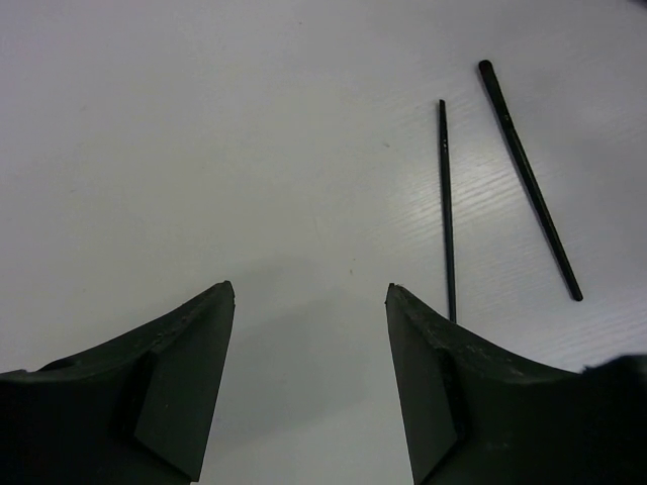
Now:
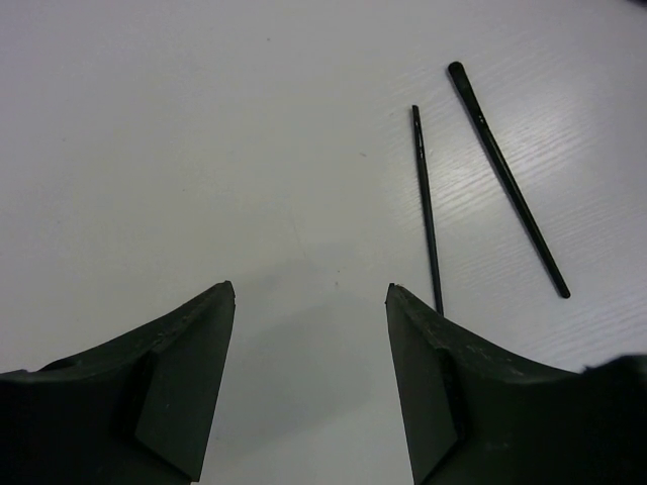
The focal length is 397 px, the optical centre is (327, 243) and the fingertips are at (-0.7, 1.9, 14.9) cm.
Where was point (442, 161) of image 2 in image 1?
[465, 157]
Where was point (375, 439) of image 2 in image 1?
[376, 433]
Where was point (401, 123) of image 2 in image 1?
[427, 117]
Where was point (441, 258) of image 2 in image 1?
[457, 253]
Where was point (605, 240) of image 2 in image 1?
[620, 246]
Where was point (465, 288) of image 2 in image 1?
[479, 285]
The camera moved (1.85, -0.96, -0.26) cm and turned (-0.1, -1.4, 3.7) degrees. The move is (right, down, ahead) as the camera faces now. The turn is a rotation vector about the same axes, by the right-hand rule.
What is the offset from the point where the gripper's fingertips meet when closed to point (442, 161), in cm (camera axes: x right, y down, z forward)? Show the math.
Same point in image 1: (465, 157)
Lens distortion: small
Corrected for the turn = (465, 157) rotated by (0.1, 1.4, -3.7) degrees = (470, 146)
Shift in x = 470 − 442 = 28 px
Pixels from centre = 470 − 327 = 143 px
Depth = (focal length × move right − pixels from centre × move ahead) / shift = (397 × 1.85 − 143 × (-0.26)) / 28 = (734.45 − (-37.18)) / 28 = 771.63 / 28 = 27.6 cm
Right of the camera = (x − centre x) × depth / focal length = (442 − 327) × 27.6 / 397 = 8.0 cm
Down from the camera = (y − centre y) × depth / focal length = (161 − 243) × 27.6 / 397 = -5.7 cm
Offset = (right, down, depth) − fingertips = (8.0, -5.7, 27.6) − (-0.7, 1.9, 14.9) = (8.7, -7.6, 12.7) cm
Between the fingers? no
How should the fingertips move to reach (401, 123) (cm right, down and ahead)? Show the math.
Same point in image 1: (427, 117)
Lens distortion: small
Corrected for the turn = (427, 117) rotated by (0.1, 1.4, -3.7) degrees = (429, 109)
Shift in x = 429 − 401 = 28 px
Pixels from centre = 429 − 327 = 102 px
Depth = (focal length × move right − pixels from centre × move ahead) / shift = (397 × 1.85 − 102 × (-0.26)) / 28 = (734.45 − (-26.52)) / 28 = 760.97 / 28 = 27.2 cm
Right of the camera = (x − centre x) × depth / focal length = (401 − 327) × 27.2 / 397 = 5.1 cm
Down from the camera = (y − centre y) × depth / focal length = (123 − 243) × 27.2 / 397 = -8.2 cm
Offset = (right, down, depth) − fingertips = (5.1, -8.2, 27.2) − (-0.7, 1.9, 14.9) = (5.8, -10.1, 12.3) cm
Between the fingers? no
